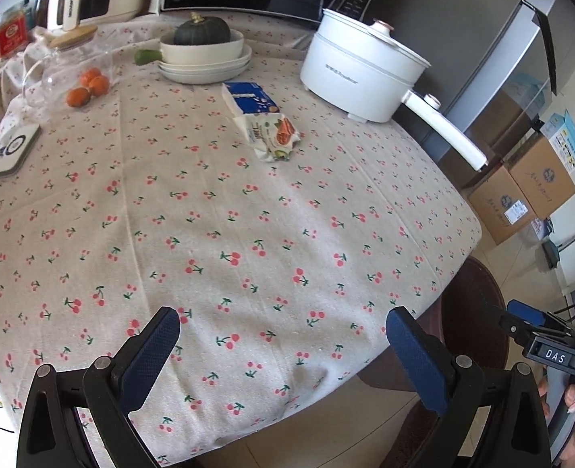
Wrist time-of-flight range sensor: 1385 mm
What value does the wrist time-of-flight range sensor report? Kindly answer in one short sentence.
The sensor reports a value of 1385 mm.
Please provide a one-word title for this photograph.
Tabletop
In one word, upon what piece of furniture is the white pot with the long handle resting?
Table
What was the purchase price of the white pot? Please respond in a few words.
The photograph cannot indicate this.
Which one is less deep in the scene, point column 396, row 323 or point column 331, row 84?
point column 396, row 323
